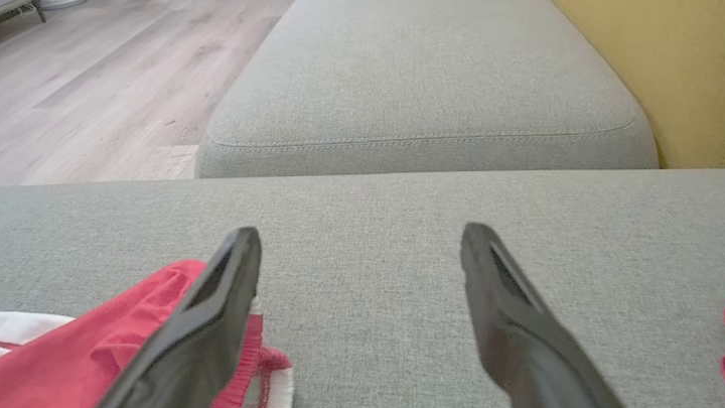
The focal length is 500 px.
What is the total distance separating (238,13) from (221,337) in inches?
102.11

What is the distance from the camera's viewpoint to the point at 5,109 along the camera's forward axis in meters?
1.675

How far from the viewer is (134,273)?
0.338 m

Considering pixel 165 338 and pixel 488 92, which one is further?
pixel 488 92

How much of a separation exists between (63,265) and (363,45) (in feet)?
1.675

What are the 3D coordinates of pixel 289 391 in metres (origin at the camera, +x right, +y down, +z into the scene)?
(-0.036, 0.092, 0.243)

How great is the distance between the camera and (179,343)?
7.6 cm

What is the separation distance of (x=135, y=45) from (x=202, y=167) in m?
1.844

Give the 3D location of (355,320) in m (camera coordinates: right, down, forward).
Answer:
(-0.004, 0.067, 0.284)

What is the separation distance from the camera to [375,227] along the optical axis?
359 millimetres

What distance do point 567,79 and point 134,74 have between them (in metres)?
1.669

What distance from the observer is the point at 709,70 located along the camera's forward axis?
50.7 cm

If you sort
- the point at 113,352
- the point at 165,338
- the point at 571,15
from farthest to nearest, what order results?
the point at 571,15 → the point at 113,352 → the point at 165,338

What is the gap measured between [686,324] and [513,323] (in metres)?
0.244

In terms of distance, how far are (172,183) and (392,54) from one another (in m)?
0.362

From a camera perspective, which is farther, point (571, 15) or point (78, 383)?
point (571, 15)

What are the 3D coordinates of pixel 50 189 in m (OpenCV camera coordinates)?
(-0.303, -0.014, 0.473)

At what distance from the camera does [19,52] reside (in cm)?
223.4

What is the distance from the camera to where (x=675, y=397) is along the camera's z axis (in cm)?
23.4

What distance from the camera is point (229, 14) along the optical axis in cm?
240.0

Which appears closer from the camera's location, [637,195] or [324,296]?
[324,296]

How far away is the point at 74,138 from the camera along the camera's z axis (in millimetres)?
1428

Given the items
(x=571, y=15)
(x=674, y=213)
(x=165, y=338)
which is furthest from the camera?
(x=571, y=15)
